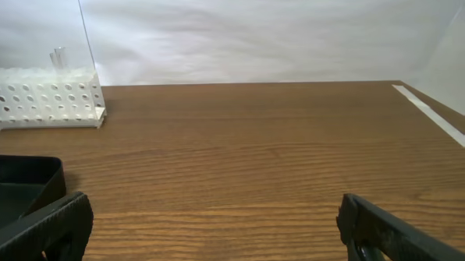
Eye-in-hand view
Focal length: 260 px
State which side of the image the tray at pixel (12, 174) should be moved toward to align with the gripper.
right
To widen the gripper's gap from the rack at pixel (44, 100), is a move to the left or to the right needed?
right
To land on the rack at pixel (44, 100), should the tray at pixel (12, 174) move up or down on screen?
up
